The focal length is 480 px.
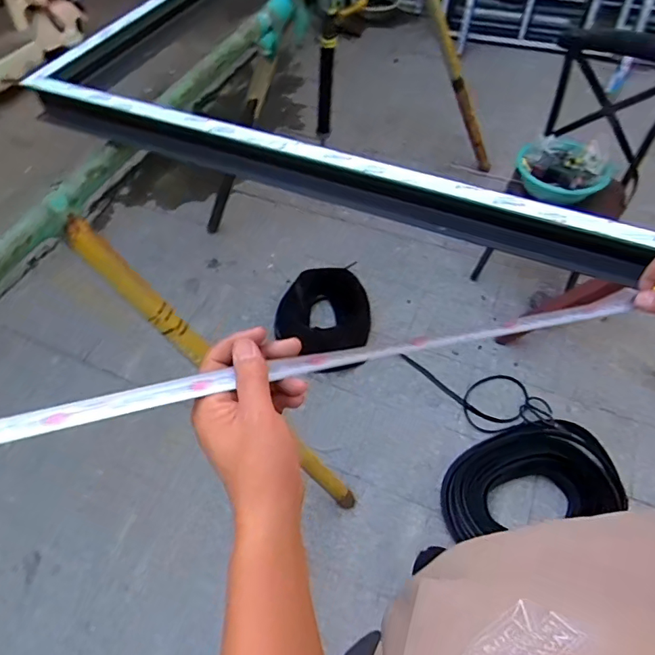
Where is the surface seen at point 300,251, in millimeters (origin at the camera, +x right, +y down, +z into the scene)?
(-130, -362, 2268)

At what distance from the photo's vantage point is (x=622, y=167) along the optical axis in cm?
186.7

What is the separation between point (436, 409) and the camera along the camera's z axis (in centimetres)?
179.6

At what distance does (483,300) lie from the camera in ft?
6.977

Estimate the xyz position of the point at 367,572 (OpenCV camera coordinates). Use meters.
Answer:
(0.124, 0.758, 1.472)

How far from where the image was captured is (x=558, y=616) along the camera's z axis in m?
0.262

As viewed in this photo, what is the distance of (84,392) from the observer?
1927mm

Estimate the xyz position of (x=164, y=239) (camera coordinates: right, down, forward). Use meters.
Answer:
(-0.813, -0.438, 2.382)

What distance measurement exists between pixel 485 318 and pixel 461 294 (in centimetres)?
17.6

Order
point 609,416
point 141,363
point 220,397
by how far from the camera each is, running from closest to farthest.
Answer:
point 220,397 → point 609,416 → point 141,363

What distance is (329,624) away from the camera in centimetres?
138.7

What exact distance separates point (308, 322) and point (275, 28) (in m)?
1.079

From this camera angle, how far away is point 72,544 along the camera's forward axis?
1.522m

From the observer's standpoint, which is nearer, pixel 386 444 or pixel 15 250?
pixel 15 250

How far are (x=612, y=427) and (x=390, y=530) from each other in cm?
91.4

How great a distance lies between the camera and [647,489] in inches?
63.92

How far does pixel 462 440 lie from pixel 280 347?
1.470 metres

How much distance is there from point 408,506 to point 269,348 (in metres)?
1.354

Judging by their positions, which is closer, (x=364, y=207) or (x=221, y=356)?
(x=221, y=356)

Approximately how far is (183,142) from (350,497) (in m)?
1.195

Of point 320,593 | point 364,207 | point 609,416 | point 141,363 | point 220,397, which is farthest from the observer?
point 141,363

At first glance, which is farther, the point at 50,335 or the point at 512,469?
the point at 50,335

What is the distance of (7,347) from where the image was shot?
2080 millimetres
